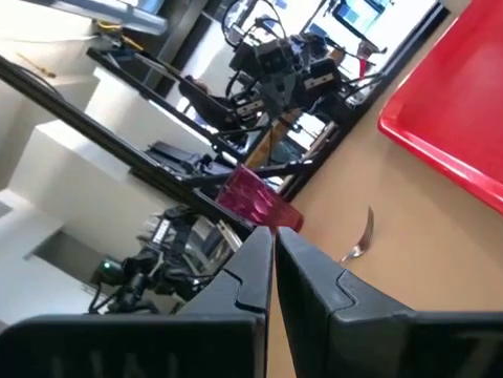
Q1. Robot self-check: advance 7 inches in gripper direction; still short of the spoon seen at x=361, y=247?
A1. Yes.

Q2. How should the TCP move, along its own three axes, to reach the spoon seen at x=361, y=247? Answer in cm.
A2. It's 12.8 centimetres right, 16.1 centimetres down and 27.9 centimetres forward.

